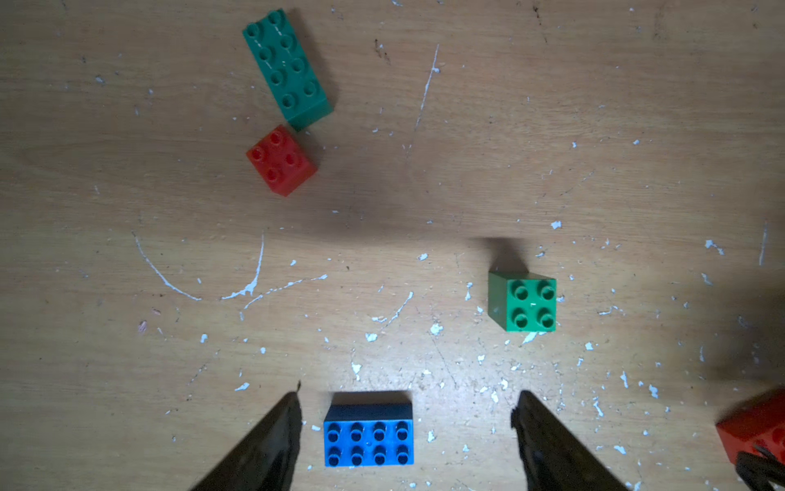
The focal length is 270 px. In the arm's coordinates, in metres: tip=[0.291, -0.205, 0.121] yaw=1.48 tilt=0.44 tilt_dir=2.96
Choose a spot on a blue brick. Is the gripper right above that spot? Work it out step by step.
Blue brick: pixel (369, 432)
Spot straight below the gripper: (392, 313)
Offset right in the image: about -0.018 m
Offset up in the image: about -0.077 m
Image right, in the arm's axes = (cos(yaw), sin(yaw)) = (cos(1.48), sin(1.48)) = (0.091, 0.996)
Image up, in the arm's axes = (-sin(yaw), cos(yaw)) = (-0.996, 0.091)
Move = offset right * image right + offset up * image up = -0.018 * (0.091, 0.996) + (-0.077) * (-0.996, 0.091) = (0.075, -0.025) m
Target = tip + move = (0.291, -0.205) + (0.075, -0.025) = (0.366, -0.230) m
Distance to move = sqrt(0.075^2 + (-0.025)^2) = 0.079 m
Lined up (within 0.02 m)? 0.079 >= 0.02, so no
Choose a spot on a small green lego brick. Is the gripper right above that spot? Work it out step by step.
Small green lego brick: pixel (279, 55)
Spot straight below the gripper: (392, 313)
Offset right in the image: about -0.077 m
Offset up in the image: about 0.169 m
Image right, in the arm's axes = (cos(yaw), sin(yaw)) = (cos(1.48), sin(1.48)) = (0.091, 0.996)
Image up, in the arm's axes = (-sin(yaw), cos(yaw)) = (-0.996, 0.091)
Move = offset right * image right + offset up * image up = -0.077 * (0.091, 0.996) + 0.169 * (-0.996, 0.091) = (-0.175, -0.061) m
Target = tip + move = (0.291, -0.205) + (-0.175, -0.061) = (0.116, -0.266) m
Distance to move = sqrt((-0.175)^2 + (-0.061)^2) = 0.185 m
Lined up (within 0.02 m)? 0.185 >= 0.02, so no
